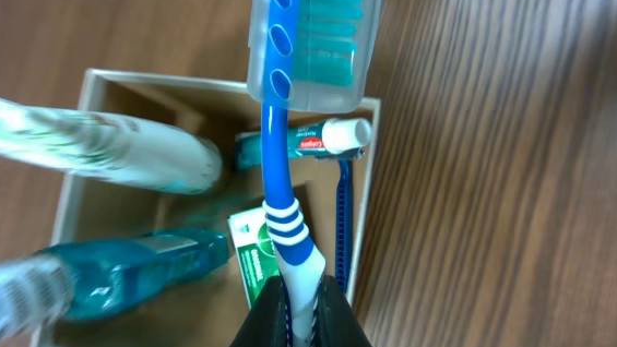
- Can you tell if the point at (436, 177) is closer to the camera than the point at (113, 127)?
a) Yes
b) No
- b
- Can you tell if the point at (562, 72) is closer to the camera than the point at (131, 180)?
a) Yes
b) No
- b
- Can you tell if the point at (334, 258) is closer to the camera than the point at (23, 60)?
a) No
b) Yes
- b
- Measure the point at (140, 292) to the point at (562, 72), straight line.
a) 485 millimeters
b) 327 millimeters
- b
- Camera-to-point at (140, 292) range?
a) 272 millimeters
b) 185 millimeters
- b
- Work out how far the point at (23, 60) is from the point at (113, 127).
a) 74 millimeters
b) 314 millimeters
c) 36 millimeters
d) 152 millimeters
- b
